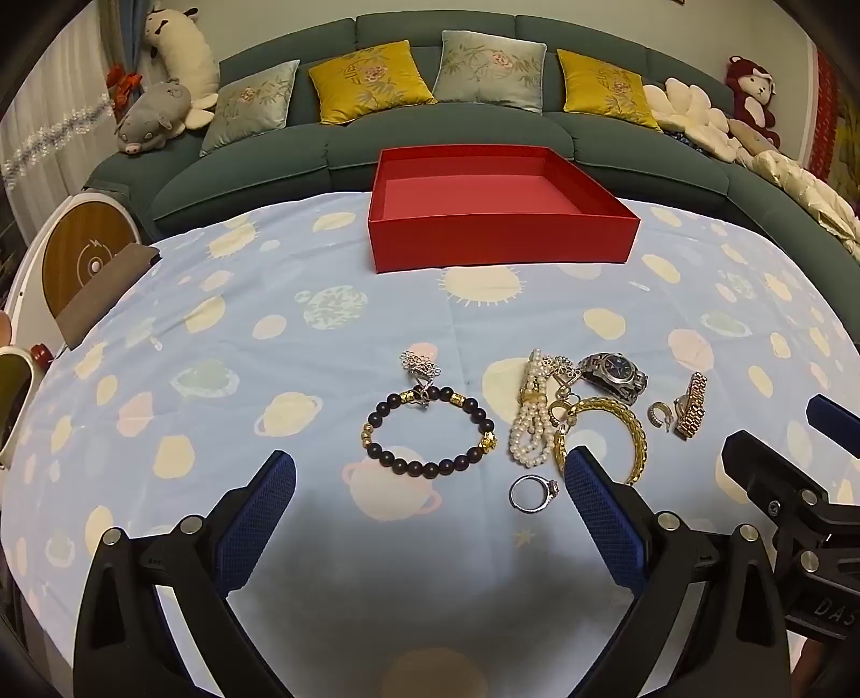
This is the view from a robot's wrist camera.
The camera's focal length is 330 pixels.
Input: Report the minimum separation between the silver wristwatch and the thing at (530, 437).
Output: 0.8 inches
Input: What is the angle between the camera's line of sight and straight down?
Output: 41 degrees
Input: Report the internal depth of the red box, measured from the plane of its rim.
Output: 1.8 inches
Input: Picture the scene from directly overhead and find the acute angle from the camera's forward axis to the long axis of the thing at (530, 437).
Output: 13 degrees
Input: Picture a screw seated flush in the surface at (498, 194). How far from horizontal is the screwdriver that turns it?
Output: 89 degrees
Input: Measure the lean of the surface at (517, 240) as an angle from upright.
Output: 1 degree
